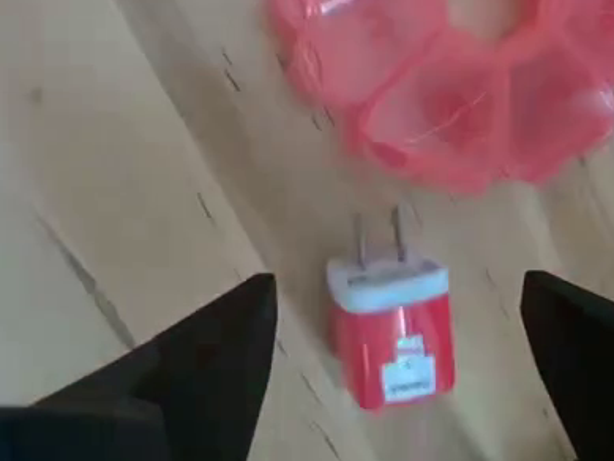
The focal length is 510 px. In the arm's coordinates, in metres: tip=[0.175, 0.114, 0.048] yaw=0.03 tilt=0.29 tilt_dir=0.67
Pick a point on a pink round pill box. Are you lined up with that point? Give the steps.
Pink round pill box: at (474, 41)
Where the gripper would land: (342, 226)
Error right in the picture: about 0.035 m
Error up in the picture: about 0.057 m
Picture right, in the arm's axes = (cos(yaw), sin(yaw)) = (cos(0.03), sin(0.03)) = (1.000, 0.030)
Picture up, in the arm's axes = (-sin(yaw), cos(yaw)) = (-0.030, 1.000)
Move = error right * picture right + error up * picture up = 0.035 * (1.000, 0.030) + 0.057 * (-0.030, 1.000) = (0.033, 0.058) m
New position = tip + move = (0.175, 0.114) + (0.033, 0.058) = (0.208, 0.172) m
Length of the move = sqrt(0.033^2 + 0.058^2) = 0.067 m
Lined up (within 0.02 m)? 0.067 >= 0.02, so no
